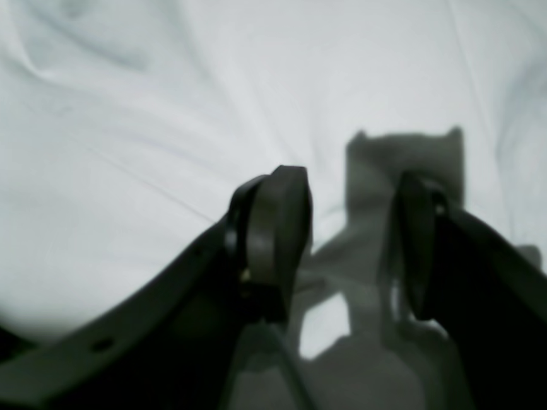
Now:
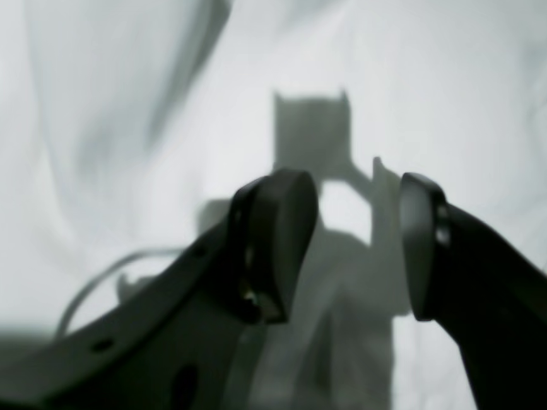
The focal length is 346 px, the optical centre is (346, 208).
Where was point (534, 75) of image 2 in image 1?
out of view
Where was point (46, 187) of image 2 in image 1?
out of view
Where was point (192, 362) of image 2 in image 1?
on the gripper
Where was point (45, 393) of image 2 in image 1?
on the gripper
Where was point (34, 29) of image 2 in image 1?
out of view
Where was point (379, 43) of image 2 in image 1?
out of view
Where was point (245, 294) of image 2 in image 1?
on the gripper
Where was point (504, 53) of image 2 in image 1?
out of view
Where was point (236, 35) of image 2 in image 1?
out of view
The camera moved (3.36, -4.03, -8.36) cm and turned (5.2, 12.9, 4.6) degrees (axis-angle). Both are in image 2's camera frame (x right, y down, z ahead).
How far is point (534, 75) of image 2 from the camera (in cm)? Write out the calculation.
Match in image 1: out of view, so can't triangulate
Estimated depth: about 20.1 cm
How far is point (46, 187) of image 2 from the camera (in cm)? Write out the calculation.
Match in image 1: out of view, so can't triangulate
Estimated depth: about 13.7 cm
